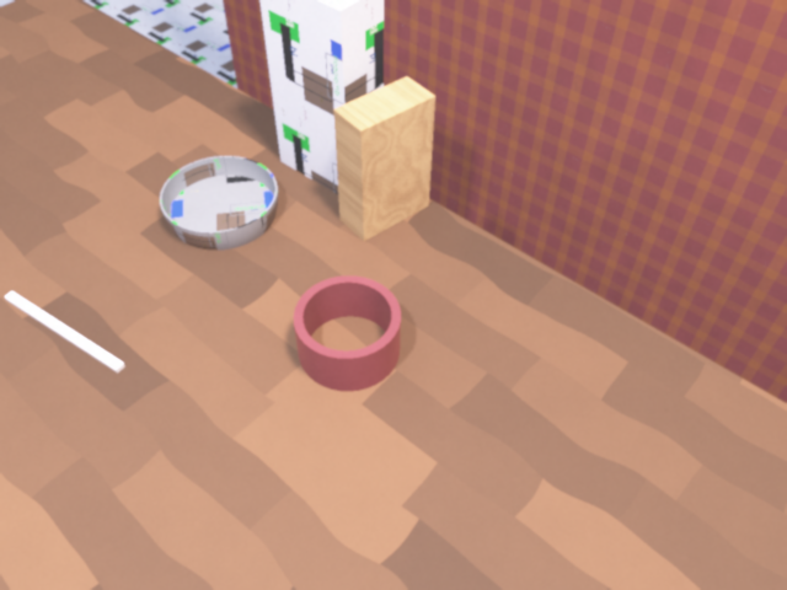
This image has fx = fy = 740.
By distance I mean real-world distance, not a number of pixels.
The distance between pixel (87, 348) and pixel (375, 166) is 30.8 cm.
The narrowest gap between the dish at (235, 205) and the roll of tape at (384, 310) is 12.2 cm.
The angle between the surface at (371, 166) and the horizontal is 90°.
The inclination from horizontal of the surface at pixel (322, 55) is 90°.
